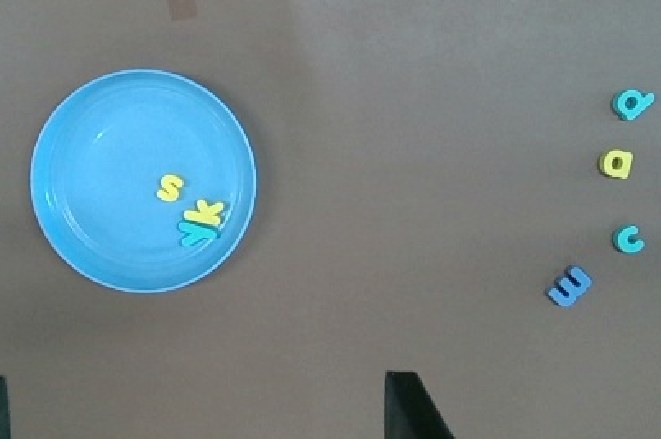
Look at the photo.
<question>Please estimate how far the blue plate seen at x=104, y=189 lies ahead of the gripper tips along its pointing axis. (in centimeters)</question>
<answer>41.1</answer>
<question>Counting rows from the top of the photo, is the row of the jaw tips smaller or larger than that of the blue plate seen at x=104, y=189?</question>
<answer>larger</answer>
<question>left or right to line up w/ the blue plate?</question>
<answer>left</answer>
